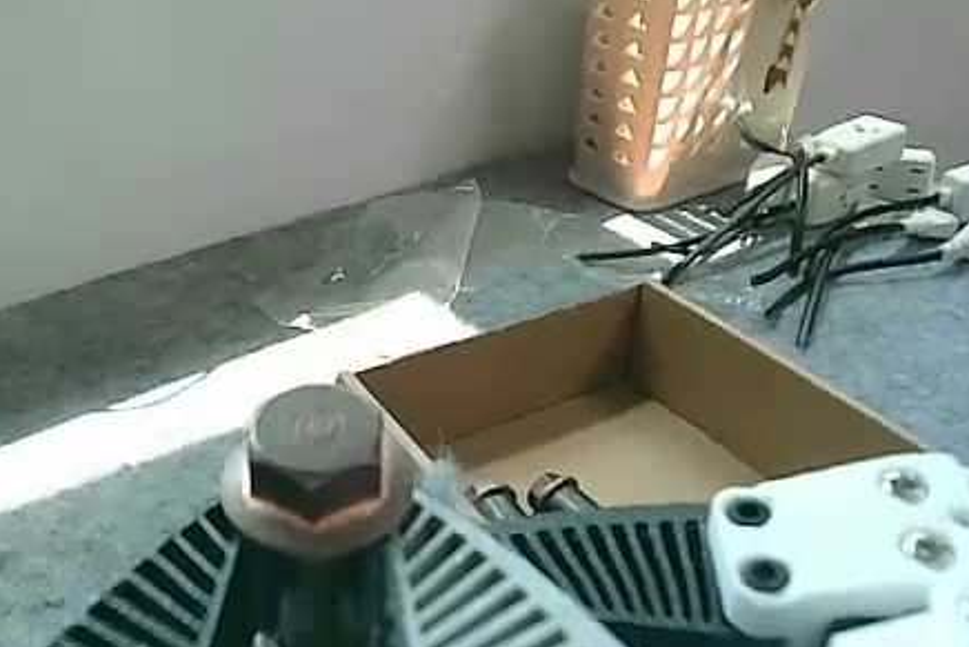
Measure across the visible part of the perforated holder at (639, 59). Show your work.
Real span: about 8.7 cm
Edges: (585, 53), (738, 70)
Span in pixels = sqrt((738 - 585)^2 + (70 - 53)^2) = 154 px
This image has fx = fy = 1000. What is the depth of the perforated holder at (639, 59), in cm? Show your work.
Depth = focal length * real span / span in pixels = 1000 * 8.7 / 154 = 56.5 cm
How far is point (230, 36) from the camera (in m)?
0.52
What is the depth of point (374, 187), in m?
0.61
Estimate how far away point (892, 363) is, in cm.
45.7
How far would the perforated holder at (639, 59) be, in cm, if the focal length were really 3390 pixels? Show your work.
Depth = focal length * real span / span in pixels = 3390 * 8.7 / 154 = 191.5 cm
